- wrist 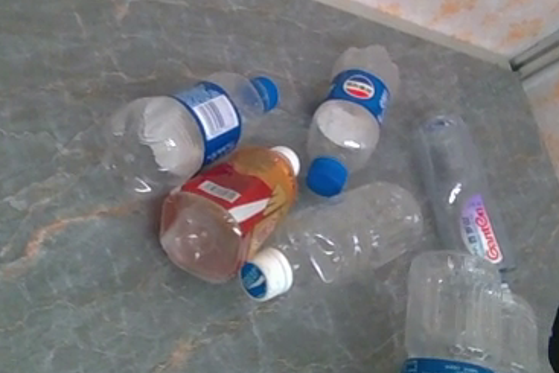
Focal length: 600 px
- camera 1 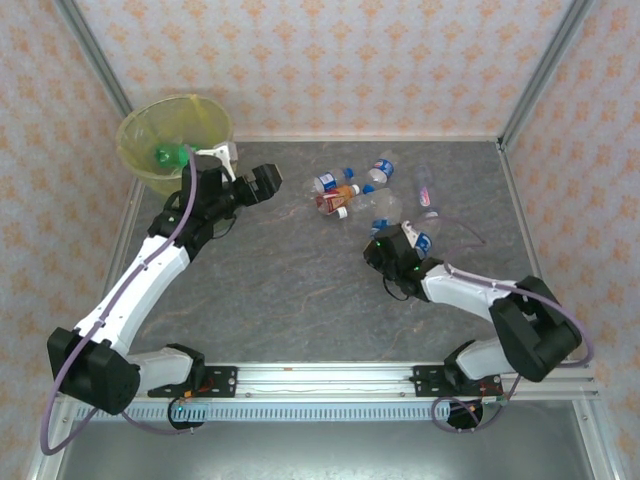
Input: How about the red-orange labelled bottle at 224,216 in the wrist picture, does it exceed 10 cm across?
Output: no
